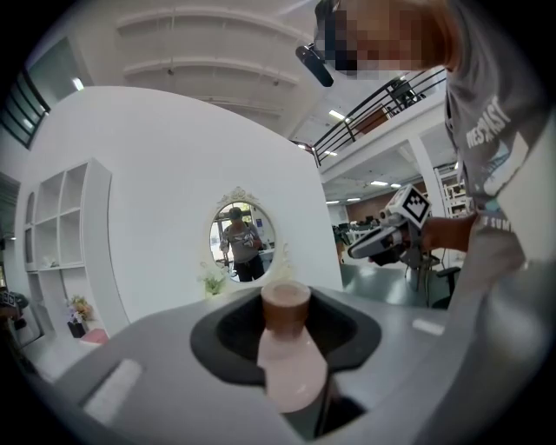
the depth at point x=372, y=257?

around 24.8 cm

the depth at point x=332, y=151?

around 281.4 cm

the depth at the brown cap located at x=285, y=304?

around 8.7 cm

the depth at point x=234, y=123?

around 84.9 cm

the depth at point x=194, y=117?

around 70.6 cm

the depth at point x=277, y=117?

around 339.8 cm

